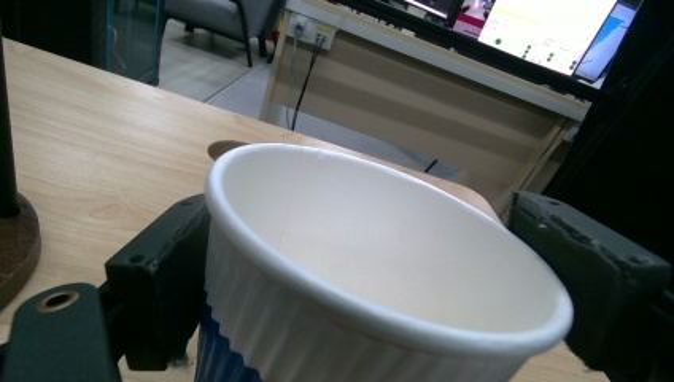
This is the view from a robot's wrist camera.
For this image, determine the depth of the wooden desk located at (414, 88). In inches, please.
53.0 inches
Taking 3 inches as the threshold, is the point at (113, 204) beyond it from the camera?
yes
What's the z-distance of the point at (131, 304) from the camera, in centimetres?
6.5 centimetres
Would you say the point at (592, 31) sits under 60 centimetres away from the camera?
no
